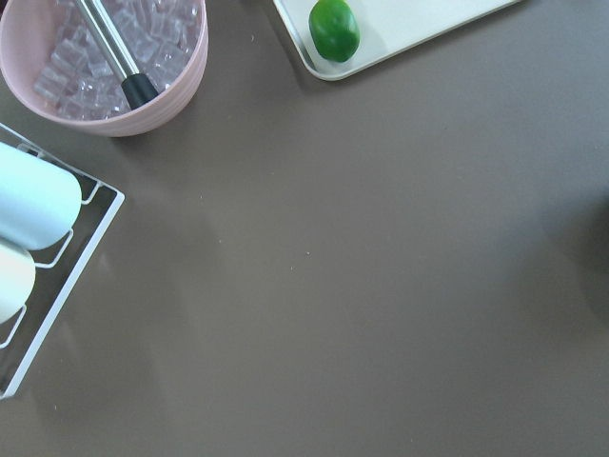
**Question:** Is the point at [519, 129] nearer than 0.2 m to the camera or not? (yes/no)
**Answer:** No

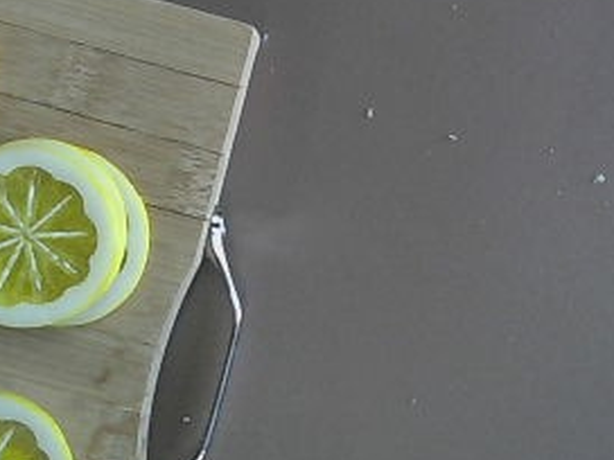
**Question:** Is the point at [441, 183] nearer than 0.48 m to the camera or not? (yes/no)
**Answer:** Yes

